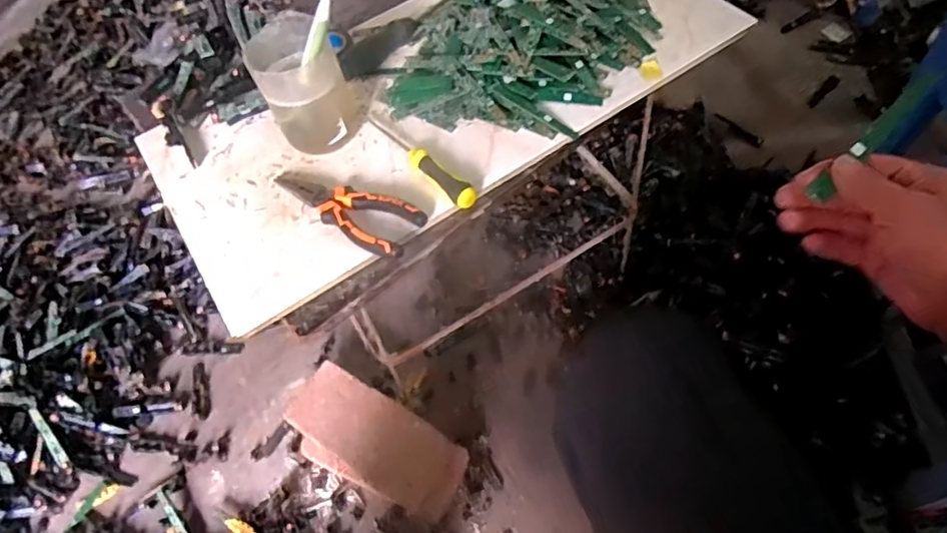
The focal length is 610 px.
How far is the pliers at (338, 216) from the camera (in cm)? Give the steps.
Opposite edges: (291, 173), (419, 227)
True span across the view ≈ 12.3 cm
Apparent span = √((419 - 291)² + (227 - 173)²) = 139 px
Distance = focal length × true span / apparent span = 610 × 12.3 / 139 = 54.0 cm
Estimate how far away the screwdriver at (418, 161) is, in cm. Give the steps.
Opposite edges: (370, 115), (472, 207)
True span across the view ≈ 12.7 cm
Apparent span = √((472 - 370)² + (207 - 115)²) = 137 px
Distance = focal length × true span / apparent span = 610 × 12.7 / 137 = 56.5 cm
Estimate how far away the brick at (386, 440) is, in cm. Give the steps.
Opposite edges: (295, 395), (456, 492)
True span across the view ≈ 25.8 cm
Apparent span = √((456 - 295)² + (492 - 395)²) = 188 px
Distance = focal length × true span / apparent span = 610 × 25.8 / 188 = 83.7 cm
